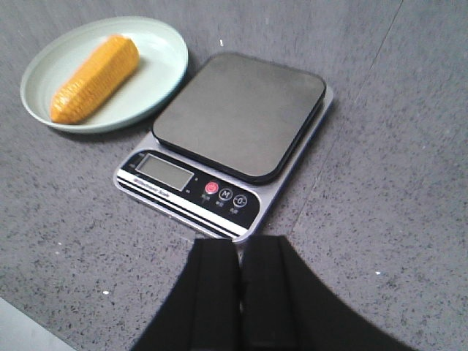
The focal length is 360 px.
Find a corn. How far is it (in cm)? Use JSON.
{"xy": [112, 61], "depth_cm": 42.8}
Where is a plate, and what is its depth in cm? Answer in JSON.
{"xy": [161, 47], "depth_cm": 48.3}
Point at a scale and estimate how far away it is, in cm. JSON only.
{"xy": [220, 153], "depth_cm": 33.5}
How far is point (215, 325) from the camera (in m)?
0.073
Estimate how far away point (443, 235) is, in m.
0.301
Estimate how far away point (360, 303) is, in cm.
27.6
